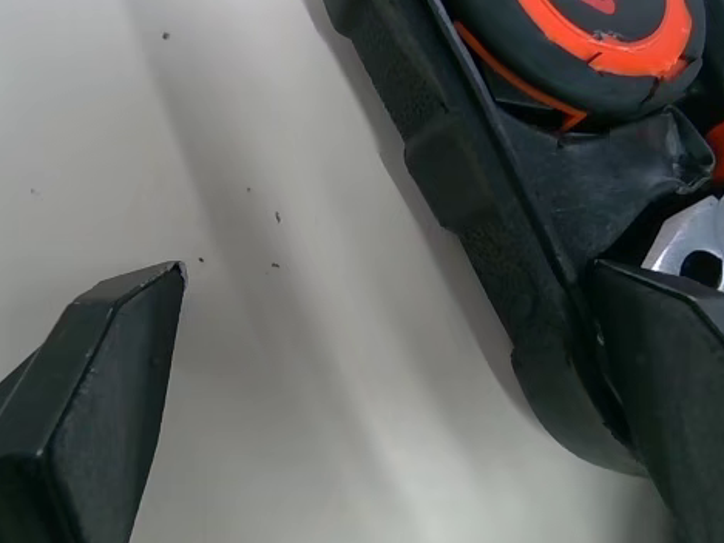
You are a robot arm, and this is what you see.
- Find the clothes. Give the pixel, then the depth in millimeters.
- no clothes in this image
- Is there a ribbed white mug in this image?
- no
- What's the camera's distance to the case wall at <463, 188>?
- approx. 103 millimetres
